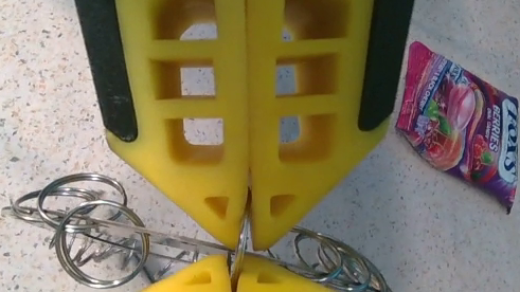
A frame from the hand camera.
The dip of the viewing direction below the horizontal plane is 60°.
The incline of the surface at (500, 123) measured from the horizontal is 5°.
